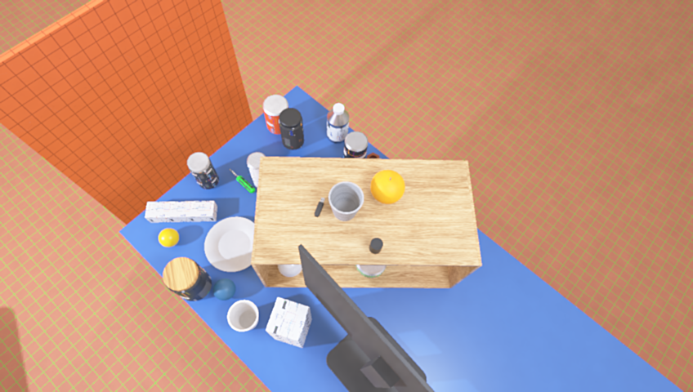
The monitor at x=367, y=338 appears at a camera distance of 32.5 in.
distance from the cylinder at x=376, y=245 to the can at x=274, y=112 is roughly 21.7 in
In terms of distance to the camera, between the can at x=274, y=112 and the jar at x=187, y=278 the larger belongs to the can.
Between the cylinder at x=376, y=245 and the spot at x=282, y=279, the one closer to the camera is the cylinder at x=376, y=245.
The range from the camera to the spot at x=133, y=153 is 61.3 in.
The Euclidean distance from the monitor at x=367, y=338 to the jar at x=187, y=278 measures 18.2 in.
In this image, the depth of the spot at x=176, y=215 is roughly 46.2 in.
